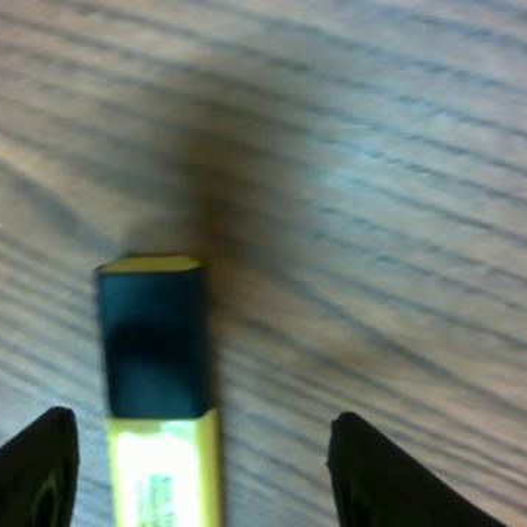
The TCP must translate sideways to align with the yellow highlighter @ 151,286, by 12mm left.
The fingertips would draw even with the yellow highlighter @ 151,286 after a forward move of 18mm.
